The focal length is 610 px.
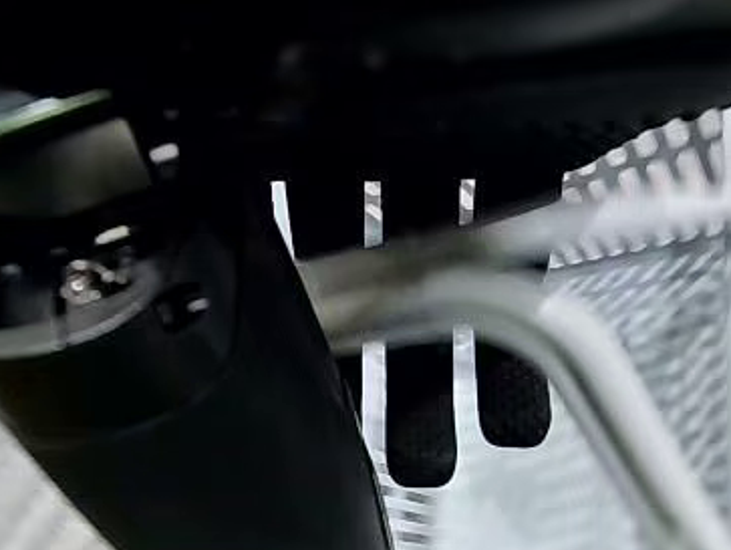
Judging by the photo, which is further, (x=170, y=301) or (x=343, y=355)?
(x=343, y=355)

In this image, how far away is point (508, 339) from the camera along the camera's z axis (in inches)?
4.07

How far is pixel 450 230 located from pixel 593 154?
28 mm

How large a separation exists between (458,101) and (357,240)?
0.051m

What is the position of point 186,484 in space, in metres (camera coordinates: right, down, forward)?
(-0.020, 0.023, 0.064)

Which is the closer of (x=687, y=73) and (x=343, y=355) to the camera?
(x=687, y=73)

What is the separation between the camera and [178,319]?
0.057 metres

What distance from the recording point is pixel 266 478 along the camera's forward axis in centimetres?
6.8

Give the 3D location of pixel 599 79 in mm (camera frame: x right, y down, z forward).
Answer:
(22, -18, 59)

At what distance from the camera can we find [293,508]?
72mm

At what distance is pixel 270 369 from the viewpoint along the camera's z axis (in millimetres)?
65

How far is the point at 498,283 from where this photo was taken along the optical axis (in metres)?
0.103

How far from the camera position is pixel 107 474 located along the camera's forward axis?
2.43 inches

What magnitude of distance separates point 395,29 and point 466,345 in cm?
7.0

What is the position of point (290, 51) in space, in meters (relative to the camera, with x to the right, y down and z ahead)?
(-0.006, -0.019, 0.055)

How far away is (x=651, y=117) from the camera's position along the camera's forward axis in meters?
0.066

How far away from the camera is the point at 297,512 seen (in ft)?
0.237

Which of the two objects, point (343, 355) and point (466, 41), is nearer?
point (466, 41)

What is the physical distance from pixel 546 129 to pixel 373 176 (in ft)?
0.081

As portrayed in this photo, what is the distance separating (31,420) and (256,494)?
0.025 meters

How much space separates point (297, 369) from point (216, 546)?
0.025m
